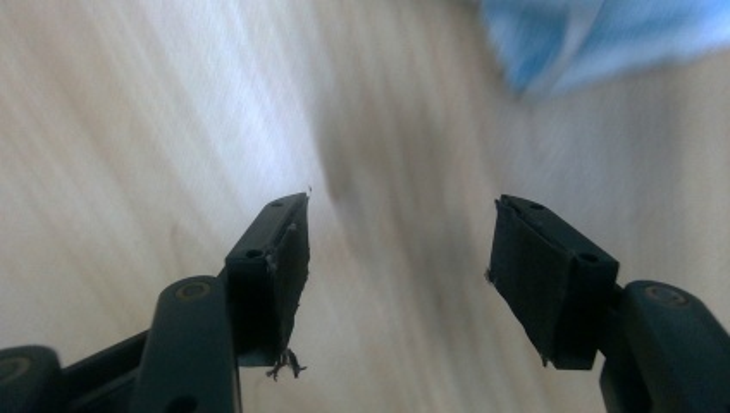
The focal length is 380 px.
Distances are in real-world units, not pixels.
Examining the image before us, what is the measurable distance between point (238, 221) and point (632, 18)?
0.458 feet

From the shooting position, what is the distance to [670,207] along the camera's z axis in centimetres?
12.9

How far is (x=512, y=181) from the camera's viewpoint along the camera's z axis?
127 millimetres

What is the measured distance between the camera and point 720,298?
142 millimetres

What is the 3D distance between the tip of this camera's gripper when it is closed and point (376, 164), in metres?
0.025

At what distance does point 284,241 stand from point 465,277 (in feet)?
0.283

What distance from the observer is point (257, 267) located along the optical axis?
6.9 centimetres

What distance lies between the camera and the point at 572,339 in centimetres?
7.2

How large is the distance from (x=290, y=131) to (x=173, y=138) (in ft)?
0.131

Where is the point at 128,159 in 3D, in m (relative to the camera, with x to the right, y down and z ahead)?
(-0.082, -0.016, 0.129)

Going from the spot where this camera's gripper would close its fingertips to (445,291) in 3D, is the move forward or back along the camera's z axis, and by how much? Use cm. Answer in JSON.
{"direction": "forward", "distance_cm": 3.2}

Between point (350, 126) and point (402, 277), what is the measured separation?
60mm

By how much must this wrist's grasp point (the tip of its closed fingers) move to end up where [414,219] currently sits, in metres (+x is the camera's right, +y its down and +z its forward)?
(0.009, -0.002, 0.021)

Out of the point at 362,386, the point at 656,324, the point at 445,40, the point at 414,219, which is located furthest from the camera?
the point at 362,386

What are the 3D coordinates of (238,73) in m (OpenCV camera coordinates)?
(-0.039, -0.042, 0.117)

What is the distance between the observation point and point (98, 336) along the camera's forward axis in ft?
0.524

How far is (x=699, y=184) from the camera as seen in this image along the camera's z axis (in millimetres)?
125

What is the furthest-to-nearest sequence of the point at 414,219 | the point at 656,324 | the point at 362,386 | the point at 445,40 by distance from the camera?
the point at 362,386
the point at 414,219
the point at 445,40
the point at 656,324

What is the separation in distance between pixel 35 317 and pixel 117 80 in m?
0.113

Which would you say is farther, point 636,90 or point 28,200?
point 28,200

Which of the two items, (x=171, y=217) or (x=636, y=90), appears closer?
(x=636, y=90)

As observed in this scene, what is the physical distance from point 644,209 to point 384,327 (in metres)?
0.104

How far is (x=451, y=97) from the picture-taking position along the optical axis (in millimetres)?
117

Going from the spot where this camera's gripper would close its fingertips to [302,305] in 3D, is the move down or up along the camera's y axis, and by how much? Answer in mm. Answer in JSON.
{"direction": "down", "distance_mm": 33}

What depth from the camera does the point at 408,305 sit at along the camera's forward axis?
0.484ft

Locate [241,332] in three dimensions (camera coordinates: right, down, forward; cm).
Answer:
(-2.4, 2.5, 7.3)

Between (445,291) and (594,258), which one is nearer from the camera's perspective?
(594,258)
